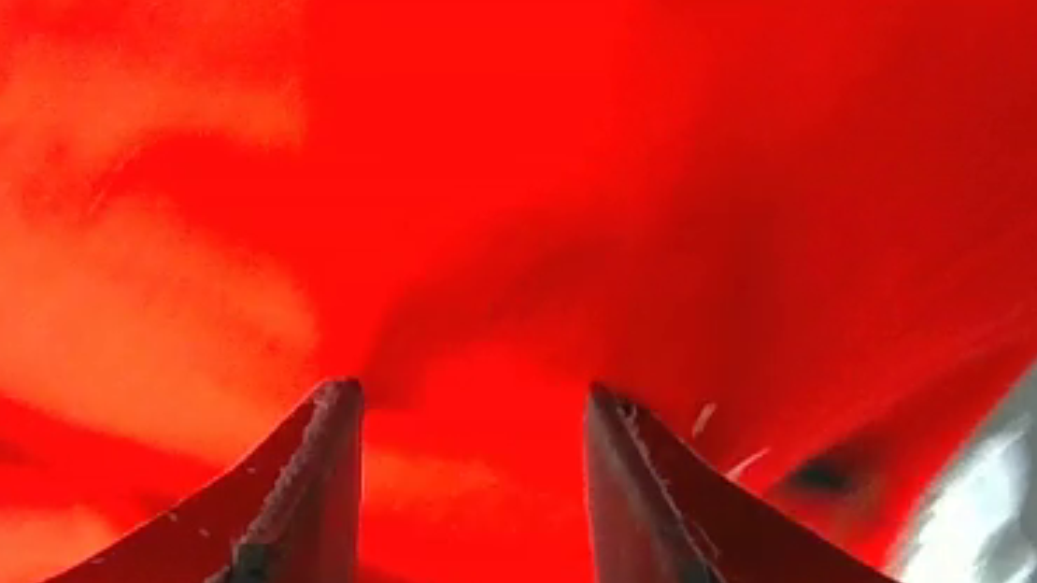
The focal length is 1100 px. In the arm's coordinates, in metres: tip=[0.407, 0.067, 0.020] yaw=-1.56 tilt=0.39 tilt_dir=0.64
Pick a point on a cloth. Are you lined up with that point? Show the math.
Cloth: pixel (180, 12)
Where the gripper would land: (482, 373)
Gap right in the image: about -0.039 m
Gap up in the image: about 0.049 m
Image right, in the arm's axes = (cos(yaw), sin(yaw)) = (cos(-1.56), sin(-1.56)) = (0.011, -1.000)
Image up, in the arm's axes = (-sin(yaw), cos(yaw)) = (1.000, 0.011)
Move = gap right * image right + gap up * image up = -0.039 * (0.011, -1.000) + 0.049 * (1.000, 0.011) = (0.049, 0.040) m
New position = tip + move = (0.407, 0.067) + (0.049, 0.040) = (0.456, 0.107) m
Length of the move = sqrt(0.049^2 + 0.040^2) = 0.063 m
Lined up (within 0.02 m)? 0.063 >= 0.02, so no
